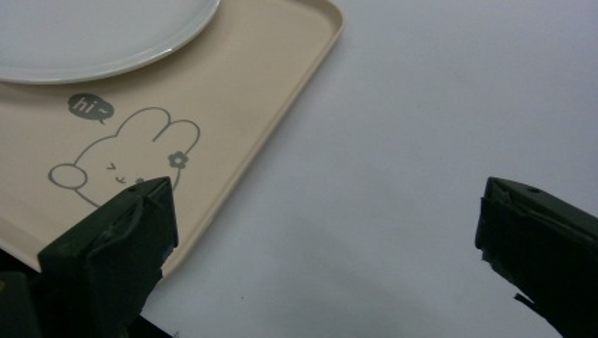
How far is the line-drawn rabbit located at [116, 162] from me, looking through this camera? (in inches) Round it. 7
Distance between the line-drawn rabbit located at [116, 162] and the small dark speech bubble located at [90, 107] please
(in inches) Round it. 2
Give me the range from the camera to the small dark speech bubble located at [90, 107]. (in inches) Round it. 8
